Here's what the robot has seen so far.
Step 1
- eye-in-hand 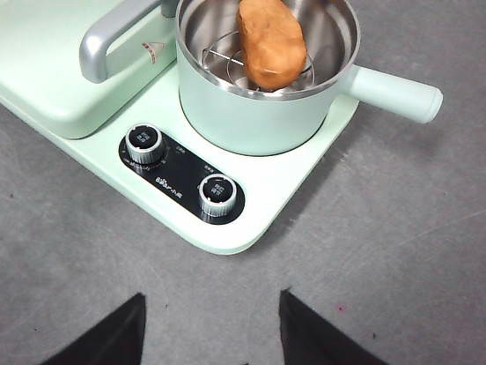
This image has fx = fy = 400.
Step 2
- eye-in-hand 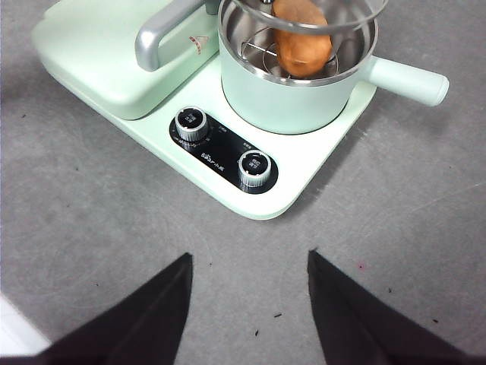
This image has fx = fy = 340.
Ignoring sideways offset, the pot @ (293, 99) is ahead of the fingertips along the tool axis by 8.7 inches.
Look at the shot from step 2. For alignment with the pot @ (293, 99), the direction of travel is right.
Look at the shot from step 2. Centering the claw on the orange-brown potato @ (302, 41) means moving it 2.0 inches to the right and 3.1 inches up.
